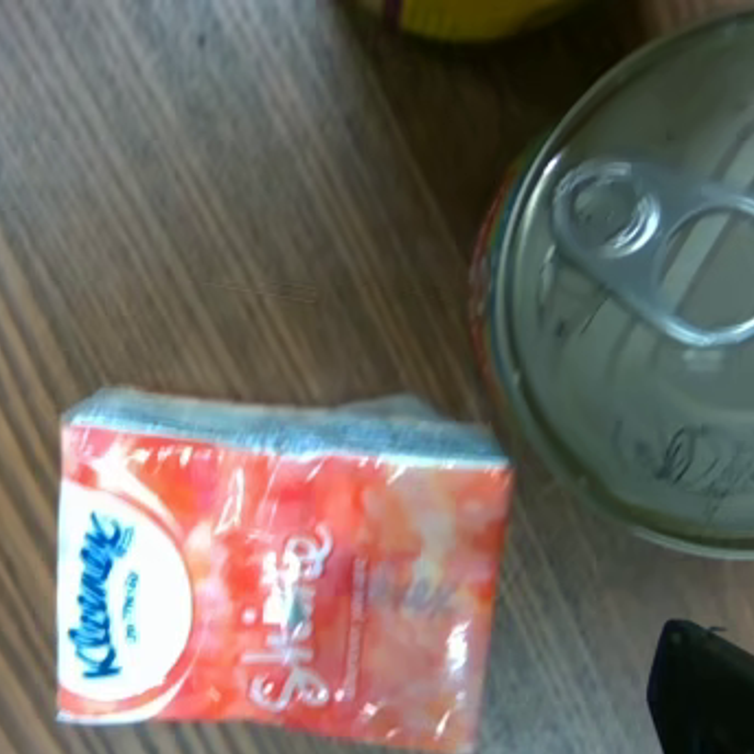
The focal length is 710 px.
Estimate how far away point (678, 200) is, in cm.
9.6
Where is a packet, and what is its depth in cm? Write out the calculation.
Location: (279, 533)
Endpoints: (61, 545), (493, 581)
Size in the image = √((493 - 61)² + (581 - 545)²) = 433 px
Actual size ≈ 7.1 cm
Distance from the camera = focal length × actual size / size in the image = 710 × 7.1 / 433 = 11.6 cm
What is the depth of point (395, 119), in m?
0.13
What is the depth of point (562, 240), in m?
0.10
